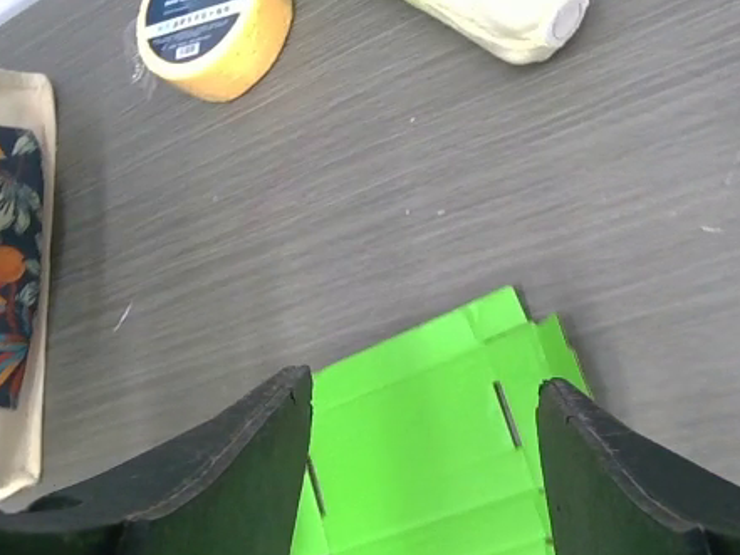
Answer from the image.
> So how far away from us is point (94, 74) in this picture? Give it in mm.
Maybe 566 mm.
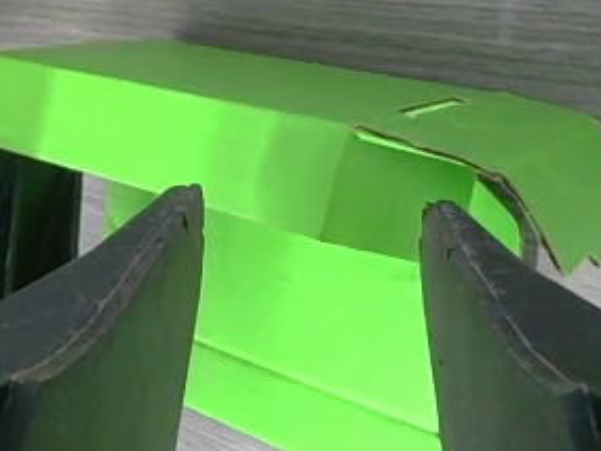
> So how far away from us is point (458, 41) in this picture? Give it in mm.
Maybe 226 mm.
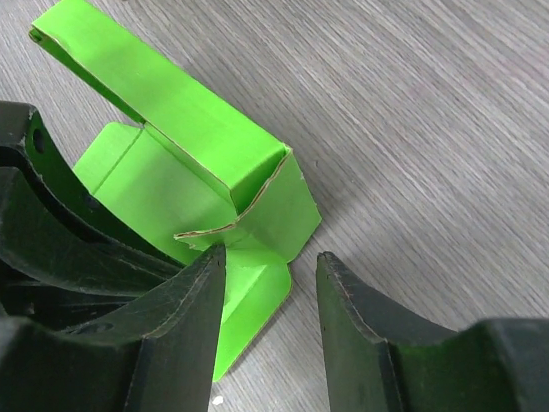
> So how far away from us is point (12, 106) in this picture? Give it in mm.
Maybe 119 mm.
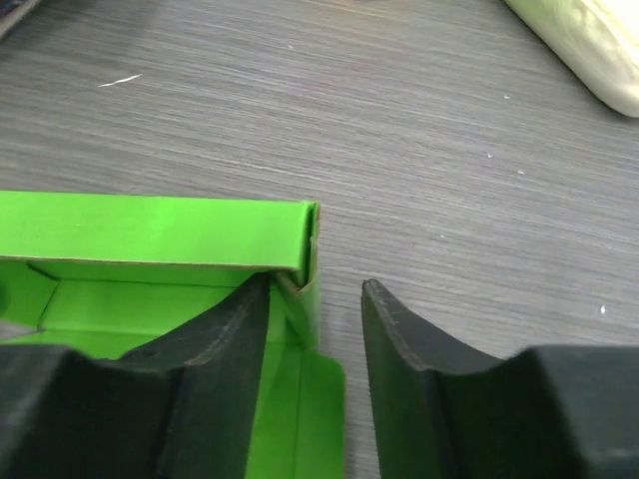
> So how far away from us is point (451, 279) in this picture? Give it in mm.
Maybe 203 mm.
